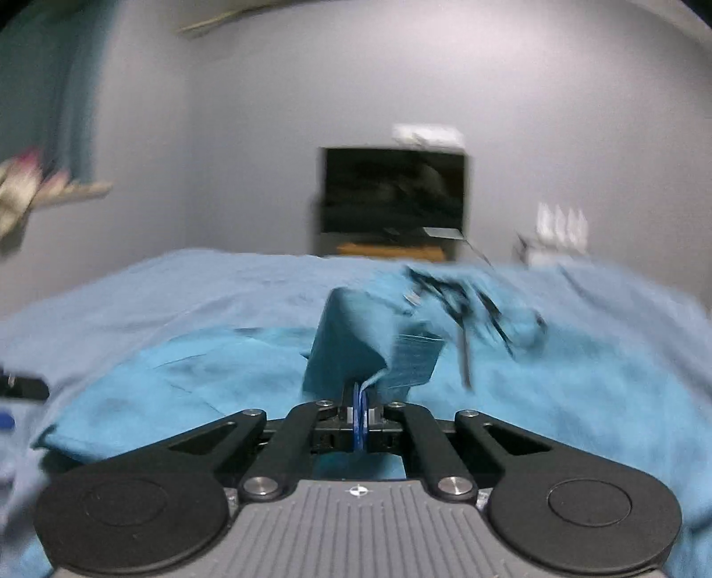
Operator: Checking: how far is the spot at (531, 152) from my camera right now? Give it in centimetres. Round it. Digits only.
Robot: 155
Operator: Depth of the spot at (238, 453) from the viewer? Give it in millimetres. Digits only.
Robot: 73
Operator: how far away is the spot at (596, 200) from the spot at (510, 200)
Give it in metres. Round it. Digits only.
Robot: 0.56
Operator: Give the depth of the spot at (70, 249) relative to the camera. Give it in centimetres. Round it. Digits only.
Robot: 142
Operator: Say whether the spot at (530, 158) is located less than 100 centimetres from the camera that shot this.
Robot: No
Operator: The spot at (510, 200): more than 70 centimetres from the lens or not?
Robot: Yes
